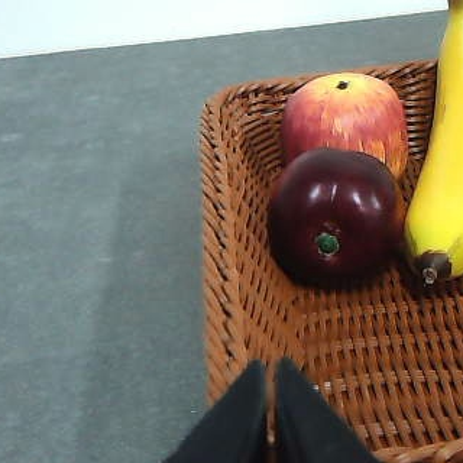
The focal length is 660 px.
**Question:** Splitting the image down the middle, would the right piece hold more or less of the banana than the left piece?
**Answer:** more

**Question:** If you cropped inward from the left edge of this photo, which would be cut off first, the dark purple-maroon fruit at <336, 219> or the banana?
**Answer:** the dark purple-maroon fruit

